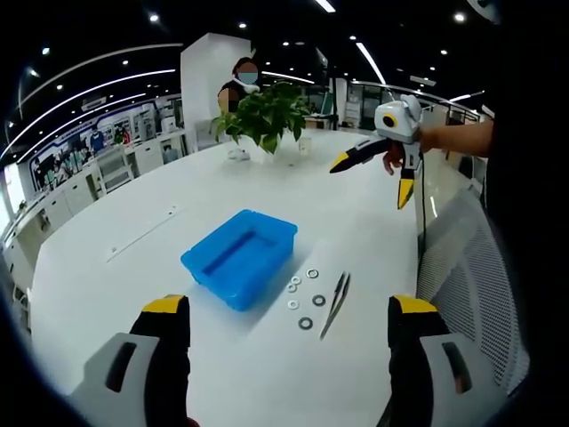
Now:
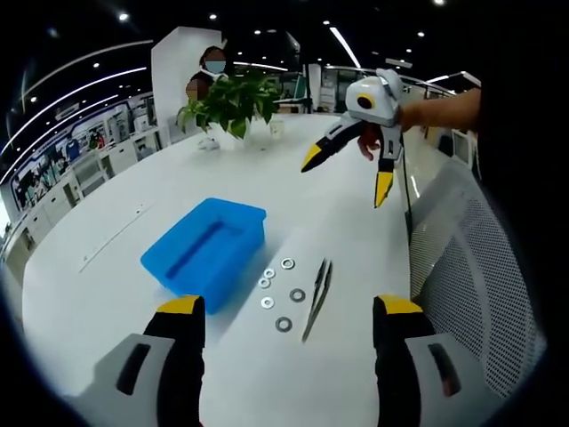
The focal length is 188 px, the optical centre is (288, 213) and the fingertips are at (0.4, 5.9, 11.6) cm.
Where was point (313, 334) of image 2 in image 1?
[330, 333]
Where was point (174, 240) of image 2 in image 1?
[212, 244]
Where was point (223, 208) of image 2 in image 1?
[258, 220]
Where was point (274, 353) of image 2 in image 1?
[295, 351]
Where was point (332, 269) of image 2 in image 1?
[349, 281]
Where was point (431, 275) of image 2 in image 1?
[436, 296]
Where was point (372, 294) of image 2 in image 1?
[387, 297]
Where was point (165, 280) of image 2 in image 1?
[203, 278]
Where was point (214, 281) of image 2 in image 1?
[248, 283]
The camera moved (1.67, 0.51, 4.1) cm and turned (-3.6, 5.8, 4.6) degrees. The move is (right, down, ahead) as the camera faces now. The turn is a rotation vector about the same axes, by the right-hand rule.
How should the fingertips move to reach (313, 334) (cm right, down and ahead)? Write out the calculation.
Match in image 1: (330, 333)
Lens distortion: too large to triangulate
Depth by eye ≈ 17.5 cm
Right of the camera ≈ 2.8 cm
Down from the camera ≈ 13.3 cm
From the fingertips = (right, down, depth) − fingertips = (2.8, 13.3, 17.5) − (0.4, 5.9, 11.6) = (2.4, 7.4, 5.9) cm
If I closed now, would that point be between the fingertips? no
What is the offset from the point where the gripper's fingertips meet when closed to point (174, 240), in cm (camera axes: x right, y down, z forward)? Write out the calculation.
Match in image 1: (212, 244)
Lens distortion: too large to triangulate
Depth by eye ≈ 24.5 cm
Right of the camera ≈ -17.3 cm
Down from the camera ≈ 4.1 cm
From the fingertips = (right, down, depth) − fingertips = (-17.3, 4.1, 24.5) − (0.4, 5.9, 11.6) = (-17.7, -1.8, 12.9) cm
If I closed now, would that point be between the fingertips? no
